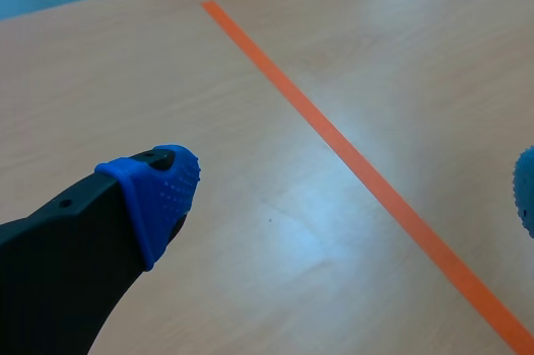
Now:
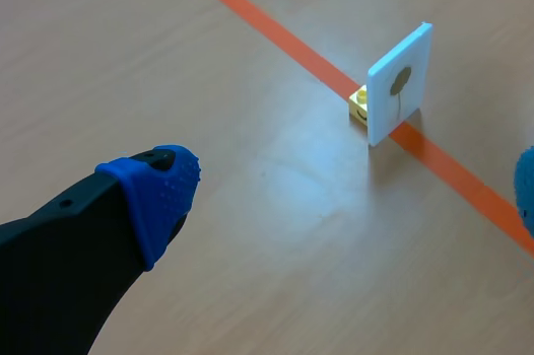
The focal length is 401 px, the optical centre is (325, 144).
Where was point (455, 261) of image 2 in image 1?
[423, 322]
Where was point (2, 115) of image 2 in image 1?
[55, 130]
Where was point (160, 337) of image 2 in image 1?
[153, 346]
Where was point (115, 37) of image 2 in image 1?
[163, 81]
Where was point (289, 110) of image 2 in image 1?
[300, 167]
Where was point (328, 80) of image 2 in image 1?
[337, 148]
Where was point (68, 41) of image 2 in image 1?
[123, 78]
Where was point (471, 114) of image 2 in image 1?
[455, 196]
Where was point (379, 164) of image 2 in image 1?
[369, 227]
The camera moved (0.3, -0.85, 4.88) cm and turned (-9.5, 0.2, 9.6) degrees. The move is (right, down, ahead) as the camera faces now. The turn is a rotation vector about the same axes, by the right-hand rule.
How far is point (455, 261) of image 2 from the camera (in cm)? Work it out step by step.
Same point in image 1: (423, 322)
Lens distortion: small
With the camera's turn undone = (423, 322) rotated by (9.5, -0.2, -9.6) degrees = (438, 230)
Disparity in y = 230 - 261 = -31 px
Pixels from centre = 230 - 144 = 86 px
Depth = (focal length · move down - pixels from centre · move ahead) / disparity = (401 · (-0.85) - 86 · 4.88) / (-31) = (-340.85 - 419.68) / (-31) = -760.53 / (-31) = 24.5 cm
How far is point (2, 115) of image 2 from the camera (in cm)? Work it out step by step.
Same point in image 1: (55, 130)
Lens distortion: small
With the camera's turn undone = (55, 130) rotated by (9.5, -0.2, -9.6) degrees = (46, 109)
Disparity in x = 46 - 2 = 44 px
Pixels from centre = 46 - 325 = -279 px
Depth = (focal length · move right - pixels from centre · move ahead) / disparity = (401 · 0.3 - (-279) · 4.88) / 44 = (120.3 - (-1361.52)) / 44 = 1481.82 / 44 = 33.7 cm
